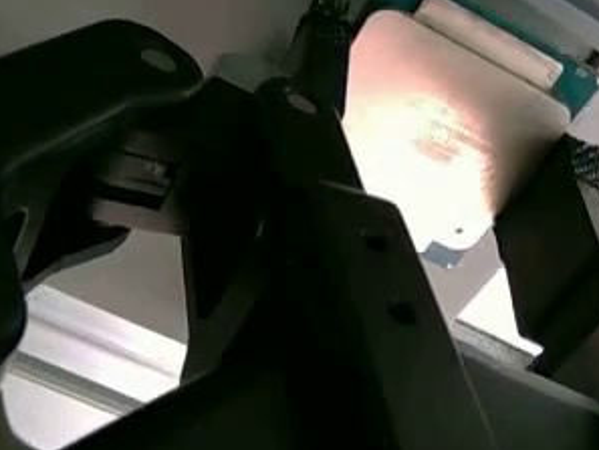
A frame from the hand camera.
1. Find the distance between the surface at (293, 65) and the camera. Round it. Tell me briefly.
The surface at (293, 65) lies at roughly 13cm from the camera.
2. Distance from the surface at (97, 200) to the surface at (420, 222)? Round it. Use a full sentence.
Measured in 3D, the distance from the surface at (420, 222) to the surface at (97, 200) is 7cm.
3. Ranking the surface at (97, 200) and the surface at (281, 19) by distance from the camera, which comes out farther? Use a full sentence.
Comparing how far the surface at (97, 200) and the surface at (281, 19) are from the camera, the farther is the surface at (281, 19).
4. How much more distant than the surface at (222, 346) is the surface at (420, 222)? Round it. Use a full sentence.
Behind the surface at (222, 346), at a greater camera distance, sits the surface at (420, 222), by 6cm.
